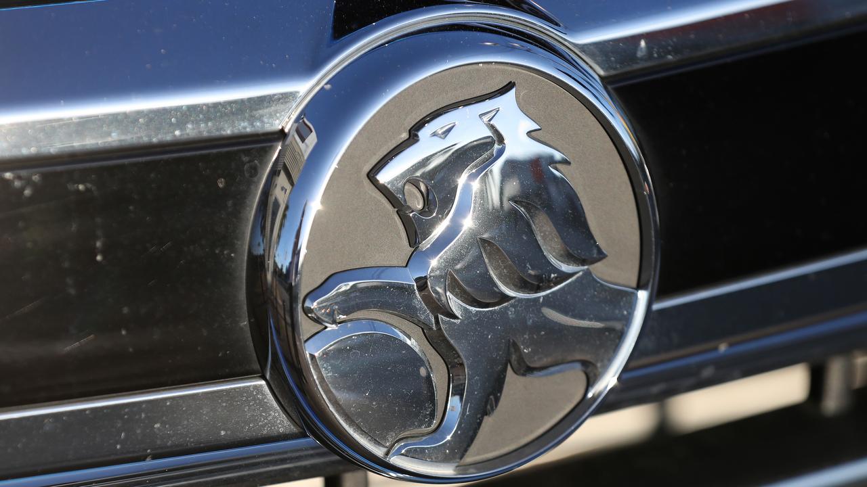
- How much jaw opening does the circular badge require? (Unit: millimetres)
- 103 mm or so.
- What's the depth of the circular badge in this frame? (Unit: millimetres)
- Looks like 288 mm.
